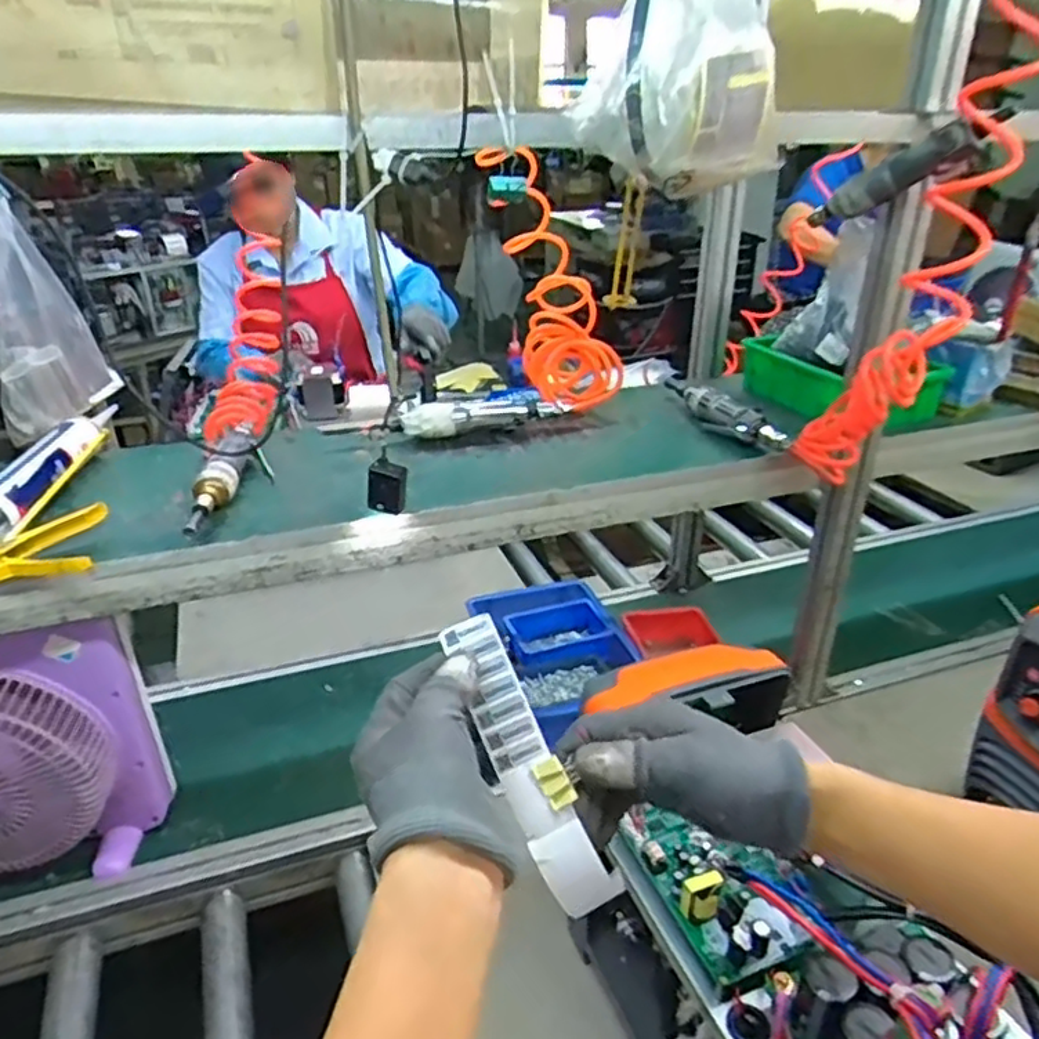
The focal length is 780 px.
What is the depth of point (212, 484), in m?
0.823
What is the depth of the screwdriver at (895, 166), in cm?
79.1
